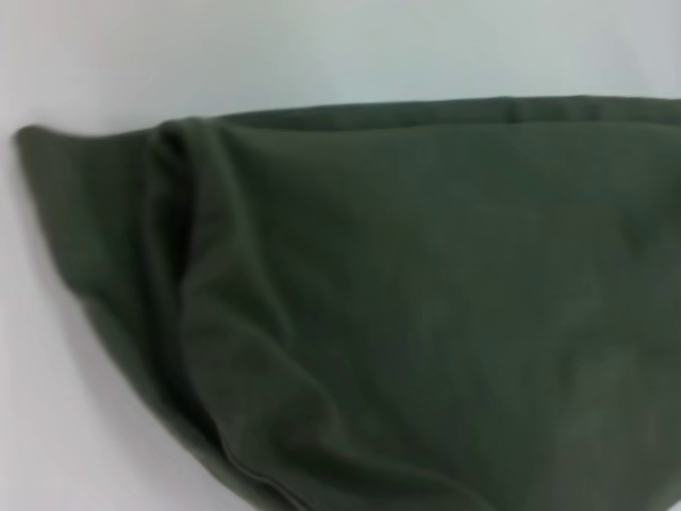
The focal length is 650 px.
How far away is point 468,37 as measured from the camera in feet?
1.28

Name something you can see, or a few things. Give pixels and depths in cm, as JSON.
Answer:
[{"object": "shirt", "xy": [426, 298], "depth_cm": 30.4}]

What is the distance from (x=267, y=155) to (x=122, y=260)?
3.17 inches

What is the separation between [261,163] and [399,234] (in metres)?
0.07

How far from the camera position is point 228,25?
292mm

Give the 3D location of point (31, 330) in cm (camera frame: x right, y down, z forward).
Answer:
(-9.9, 2.3, 21.6)

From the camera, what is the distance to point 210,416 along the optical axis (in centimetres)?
23.7

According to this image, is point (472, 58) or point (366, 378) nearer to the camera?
point (366, 378)

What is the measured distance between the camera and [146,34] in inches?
10.55

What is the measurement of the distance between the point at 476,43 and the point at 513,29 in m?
0.04

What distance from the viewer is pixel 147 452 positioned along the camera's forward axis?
224mm

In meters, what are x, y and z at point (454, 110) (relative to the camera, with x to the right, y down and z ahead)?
(0.068, -0.083, 0.362)

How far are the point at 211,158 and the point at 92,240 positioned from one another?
58 millimetres

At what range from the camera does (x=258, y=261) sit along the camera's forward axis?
259mm

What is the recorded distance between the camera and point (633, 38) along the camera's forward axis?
0.51m

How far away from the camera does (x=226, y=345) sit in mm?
242

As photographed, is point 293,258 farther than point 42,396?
Yes

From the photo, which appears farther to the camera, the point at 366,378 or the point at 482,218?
the point at 482,218
